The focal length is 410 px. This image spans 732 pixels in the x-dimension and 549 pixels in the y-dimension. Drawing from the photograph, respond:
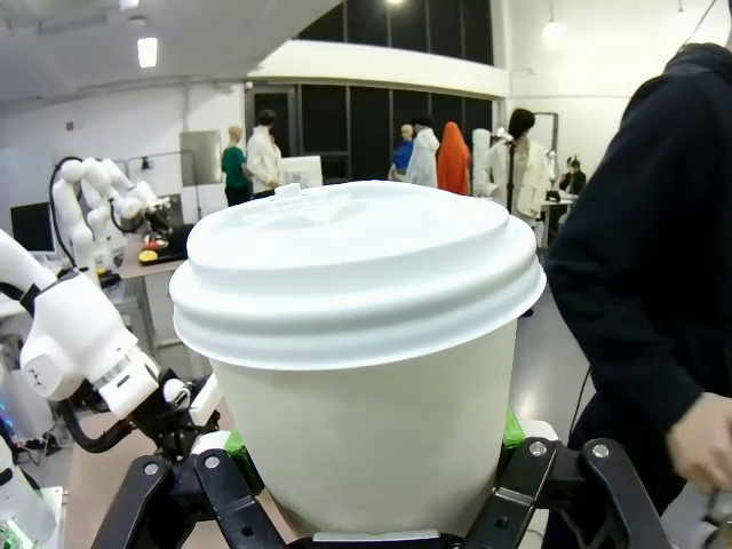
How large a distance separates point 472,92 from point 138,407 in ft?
27.05

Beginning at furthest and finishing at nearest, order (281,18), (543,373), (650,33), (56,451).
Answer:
(650,33) → (281,18) → (543,373) → (56,451)

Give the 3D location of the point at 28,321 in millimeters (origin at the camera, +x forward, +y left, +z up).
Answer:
(1694, 1808, -206)

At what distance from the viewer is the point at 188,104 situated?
17.993ft

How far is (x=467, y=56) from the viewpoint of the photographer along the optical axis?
699.1 cm

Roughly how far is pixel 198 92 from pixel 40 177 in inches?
108.78

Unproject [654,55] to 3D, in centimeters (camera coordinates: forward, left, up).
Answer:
(440.1, -425.1, 336.0)

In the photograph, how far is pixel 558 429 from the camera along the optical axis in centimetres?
196.7

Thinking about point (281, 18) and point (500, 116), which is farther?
point (500, 116)

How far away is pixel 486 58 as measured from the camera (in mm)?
7186

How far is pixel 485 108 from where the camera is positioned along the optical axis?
770.2cm

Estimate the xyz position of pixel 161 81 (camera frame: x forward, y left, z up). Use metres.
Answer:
(5.162, 3.034, 2.991)

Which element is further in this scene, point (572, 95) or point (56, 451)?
point (572, 95)

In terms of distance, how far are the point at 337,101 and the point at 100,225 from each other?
5128mm

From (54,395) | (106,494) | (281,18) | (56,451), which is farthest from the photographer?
(281,18)

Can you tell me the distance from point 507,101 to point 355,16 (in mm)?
3503

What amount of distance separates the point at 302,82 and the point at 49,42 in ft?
14.22

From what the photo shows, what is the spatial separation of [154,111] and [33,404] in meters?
4.98

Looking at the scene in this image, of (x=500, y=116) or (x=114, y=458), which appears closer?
(x=114, y=458)

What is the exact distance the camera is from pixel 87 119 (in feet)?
15.77

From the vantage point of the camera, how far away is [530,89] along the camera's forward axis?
6866 millimetres

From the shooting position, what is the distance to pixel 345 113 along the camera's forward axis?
6684mm

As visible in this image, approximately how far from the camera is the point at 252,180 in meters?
4.13
